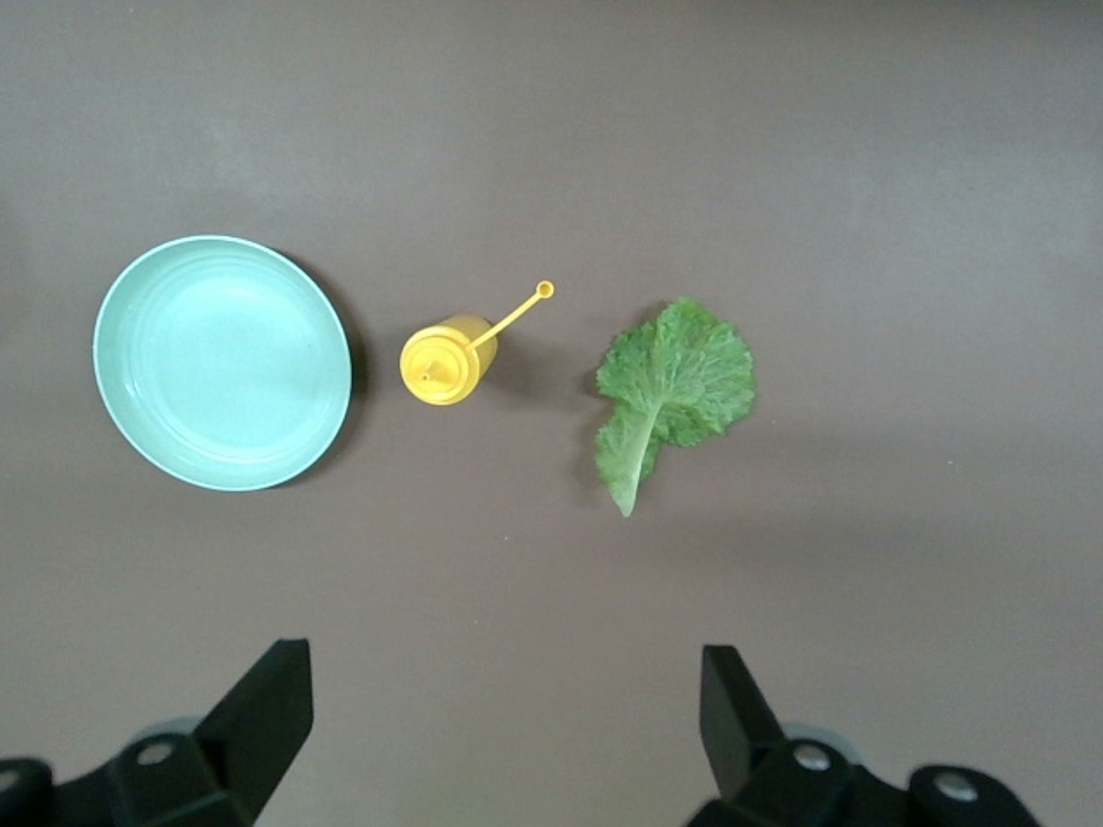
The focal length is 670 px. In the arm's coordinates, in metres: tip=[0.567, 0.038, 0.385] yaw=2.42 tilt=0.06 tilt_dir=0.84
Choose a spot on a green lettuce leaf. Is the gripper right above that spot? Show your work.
Green lettuce leaf: at (676, 374)
Where the gripper would land: (538, 405)
Offset right in the image ≈ 0.109 m
Offset up in the image ≈ 0.026 m
Image right, in the arm's axes = (cos(yaw), sin(yaw)) = (cos(2.42), sin(2.42)) = (-0.751, 0.661)
Image up, in the arm's axes = (-sin(yaw), cos(yaw)) = (-0.661, -0.751)
Move = offset right × image right + offset up × image up = 0.109 × (-0.751, 0.661) + 0.026 × (-0.661, -0.751) = (-0.099, 0.053) m
Target = tip + move = (0.567, 0.038) + (-0.099, 0.053) = (0.468, 0.091) m
Distance to move = √((-0.099)² + 0.053²) = 0.112 m
Lined up (within 0.02 m)? 0.112 ≥ 0.02, so no
